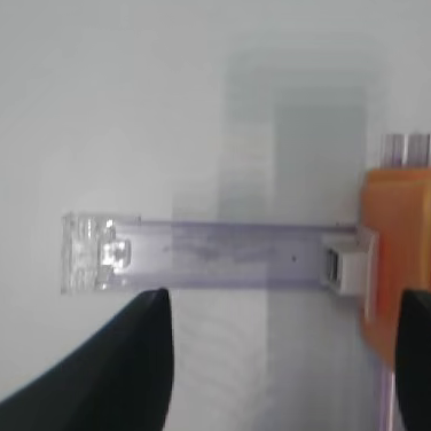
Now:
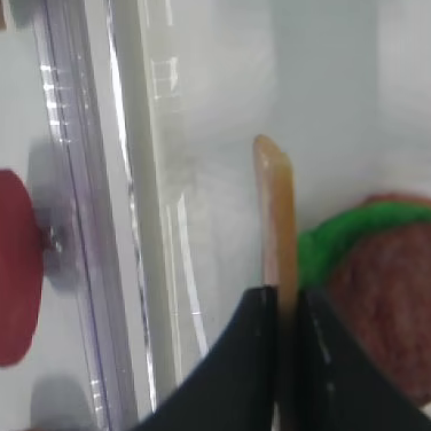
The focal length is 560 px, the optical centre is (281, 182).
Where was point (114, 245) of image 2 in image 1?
out of view
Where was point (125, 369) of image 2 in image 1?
out of view
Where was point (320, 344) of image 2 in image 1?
on the gripper
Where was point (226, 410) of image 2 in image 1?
on the gripper
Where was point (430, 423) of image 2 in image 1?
on the gripper
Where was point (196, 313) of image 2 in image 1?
out of view
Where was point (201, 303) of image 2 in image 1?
out of view
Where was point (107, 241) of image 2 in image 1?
out of view
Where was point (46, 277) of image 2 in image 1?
out of view
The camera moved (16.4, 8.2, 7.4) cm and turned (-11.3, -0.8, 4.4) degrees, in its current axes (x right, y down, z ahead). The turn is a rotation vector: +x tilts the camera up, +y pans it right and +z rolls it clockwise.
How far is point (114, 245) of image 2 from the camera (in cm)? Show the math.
Match in image 1: out of view, so can't triangulate
Depth by eye ≈ 27.1 cm
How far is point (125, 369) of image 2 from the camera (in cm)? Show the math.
Match in image 1: out of view, so can't triangulate
Depth by eye ≈ 28.7 cm
